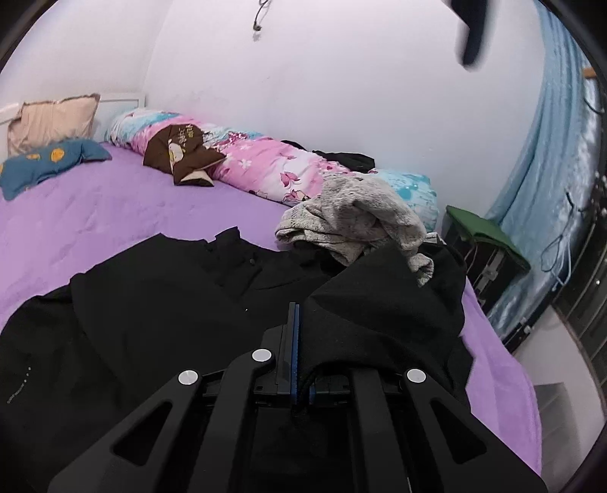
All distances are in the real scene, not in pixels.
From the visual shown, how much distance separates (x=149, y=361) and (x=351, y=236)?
0.415 m

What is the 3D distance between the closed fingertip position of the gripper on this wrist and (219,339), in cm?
18.4

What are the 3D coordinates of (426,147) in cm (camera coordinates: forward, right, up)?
(95.2, 63.7, 53.5)

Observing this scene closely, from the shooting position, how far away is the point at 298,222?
20.50 inches

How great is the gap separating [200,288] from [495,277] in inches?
39.03

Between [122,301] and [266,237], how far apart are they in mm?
387

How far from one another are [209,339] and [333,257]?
1.036 feet

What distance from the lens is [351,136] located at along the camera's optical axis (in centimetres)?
105.2

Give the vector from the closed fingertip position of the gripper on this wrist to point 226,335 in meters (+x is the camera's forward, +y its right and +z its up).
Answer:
(0.147, -0.093, -0.068)

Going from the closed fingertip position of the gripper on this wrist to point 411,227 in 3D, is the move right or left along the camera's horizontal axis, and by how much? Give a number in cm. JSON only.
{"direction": "right", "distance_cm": 21.9}

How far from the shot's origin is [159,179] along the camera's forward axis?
2.503 ft

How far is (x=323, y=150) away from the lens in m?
1.123

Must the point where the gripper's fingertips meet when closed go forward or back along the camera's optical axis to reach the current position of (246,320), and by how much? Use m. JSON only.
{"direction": "forward", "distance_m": 0.179}

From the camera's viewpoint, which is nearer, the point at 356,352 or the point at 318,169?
the point at 356,352

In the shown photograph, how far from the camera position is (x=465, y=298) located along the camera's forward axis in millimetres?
509

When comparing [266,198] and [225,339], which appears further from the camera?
[266,198]

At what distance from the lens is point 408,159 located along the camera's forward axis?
101.2cm

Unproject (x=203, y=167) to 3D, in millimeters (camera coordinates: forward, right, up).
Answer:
(802, -367, 334)

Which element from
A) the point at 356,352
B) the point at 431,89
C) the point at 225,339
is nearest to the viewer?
the point at 356,352

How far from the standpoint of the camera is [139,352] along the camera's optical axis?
20.6 centimetres

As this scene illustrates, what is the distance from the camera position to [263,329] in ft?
0.990

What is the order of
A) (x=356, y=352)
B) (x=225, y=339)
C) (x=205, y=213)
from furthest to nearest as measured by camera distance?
(x=205, y=213)
(x=225, y=339)
(x=356, y=352)

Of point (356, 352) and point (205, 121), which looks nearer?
point (356, 352)

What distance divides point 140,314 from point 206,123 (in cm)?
119.9

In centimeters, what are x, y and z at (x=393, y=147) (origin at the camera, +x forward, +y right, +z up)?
(100.9, 47.3, 53.4)

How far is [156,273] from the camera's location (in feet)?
1.028

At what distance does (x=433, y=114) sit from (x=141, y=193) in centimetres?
131.3
